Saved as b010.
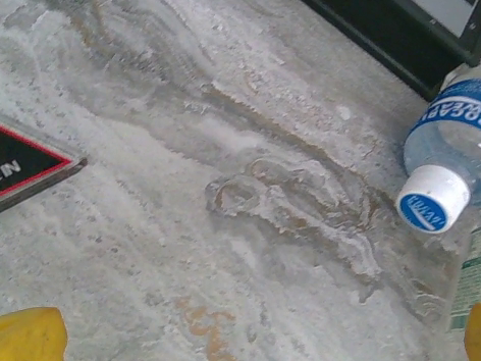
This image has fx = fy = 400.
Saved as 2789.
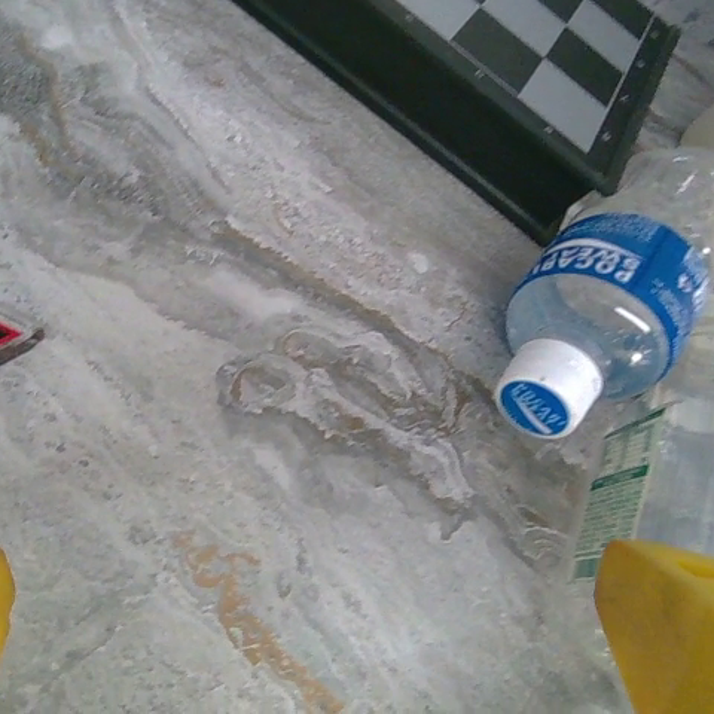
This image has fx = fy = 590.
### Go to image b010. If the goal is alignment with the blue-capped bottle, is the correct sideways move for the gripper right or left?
right

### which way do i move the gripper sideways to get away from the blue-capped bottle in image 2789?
left

